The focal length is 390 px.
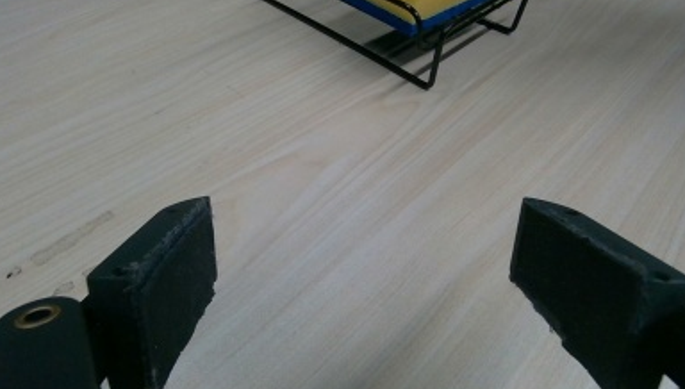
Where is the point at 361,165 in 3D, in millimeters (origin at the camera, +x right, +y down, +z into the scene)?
(10, -17, 219)

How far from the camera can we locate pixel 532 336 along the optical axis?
0.162 meters

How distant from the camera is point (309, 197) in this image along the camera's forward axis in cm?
20.4

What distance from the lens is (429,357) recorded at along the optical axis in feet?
0.511

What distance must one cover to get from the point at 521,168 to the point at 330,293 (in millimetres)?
130

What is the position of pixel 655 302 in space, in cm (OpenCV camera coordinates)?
(5.2, 1.8, 6.5)

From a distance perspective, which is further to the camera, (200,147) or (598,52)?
(598,52)

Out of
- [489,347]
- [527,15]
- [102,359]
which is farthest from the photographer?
[527,15]

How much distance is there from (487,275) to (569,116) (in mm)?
135

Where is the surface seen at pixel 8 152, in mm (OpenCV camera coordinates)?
(-196, -25, 219)

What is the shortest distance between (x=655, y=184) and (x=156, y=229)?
24.9 centimetres

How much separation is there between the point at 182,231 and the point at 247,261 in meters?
0.104

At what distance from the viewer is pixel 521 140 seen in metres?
0.234

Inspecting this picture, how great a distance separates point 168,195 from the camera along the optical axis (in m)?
0.203

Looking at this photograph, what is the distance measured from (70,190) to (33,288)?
0.057 meters

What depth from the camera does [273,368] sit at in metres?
0.151

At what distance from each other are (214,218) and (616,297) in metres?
0.169

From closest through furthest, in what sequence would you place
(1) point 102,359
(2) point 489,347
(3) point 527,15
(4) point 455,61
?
(1) point 102,359, (2) point 489,347, (4) point 455,61, (3) point 527,15

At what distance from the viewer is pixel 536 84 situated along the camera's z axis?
0.268m

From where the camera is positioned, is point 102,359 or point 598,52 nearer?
point 102,359

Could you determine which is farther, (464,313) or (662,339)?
(464,313)

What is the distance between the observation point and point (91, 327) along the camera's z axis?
0.062 m

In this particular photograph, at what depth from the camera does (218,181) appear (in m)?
0.210
